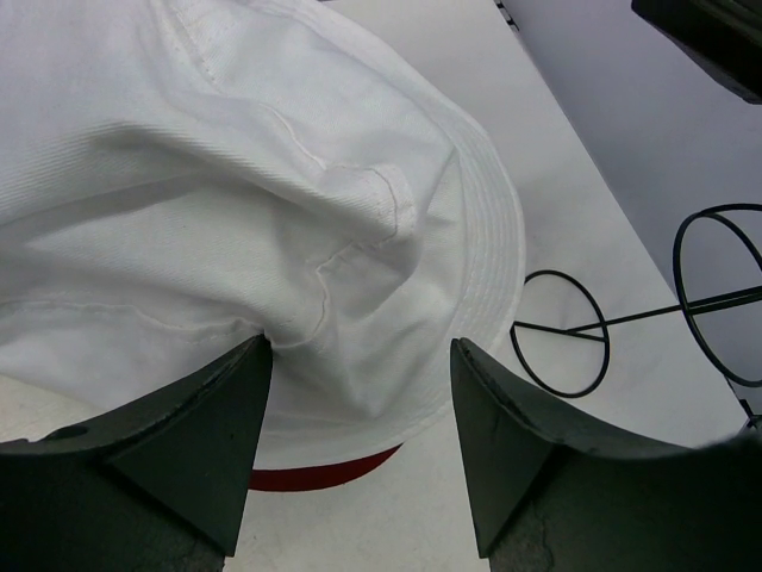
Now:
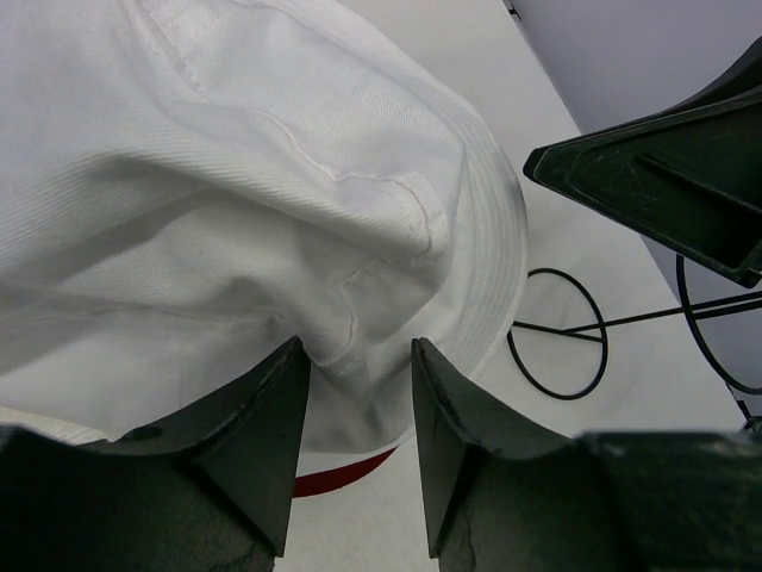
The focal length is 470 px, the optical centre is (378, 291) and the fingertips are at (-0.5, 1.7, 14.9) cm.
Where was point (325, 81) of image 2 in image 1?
[333, 86]
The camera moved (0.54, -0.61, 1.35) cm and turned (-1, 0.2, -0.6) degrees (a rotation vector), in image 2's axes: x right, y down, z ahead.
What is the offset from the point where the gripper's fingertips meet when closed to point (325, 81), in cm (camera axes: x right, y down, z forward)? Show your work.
Match in image 1: (333, 86)
Lens distortion: small
With the camera's turn undone = (333, 86) rotated by (1, -0.2, 0.6) degrees = (333, 76)
Disparity in x = 333 - 325 = 8 px, too small to triangulate
Estimated depth ~ 15.0 cm
Right of the camera = (x - centre x) * depth / focal length = (325 - 378) * 15.0 / 470 = -1.7 cm
Down from the camera = (y - centre y) * depth / focal length = (81 - 291) * 15.0 / 470 = -6.7 cm
Offset = (right, down, depth) - fingertips = (-1.7, -6.7, 15.0) - (-0.5, 1.7, 14.9) = (-1.2, -8.4, 0.1) cm
If I closed now, would that point be between the fingertips? no
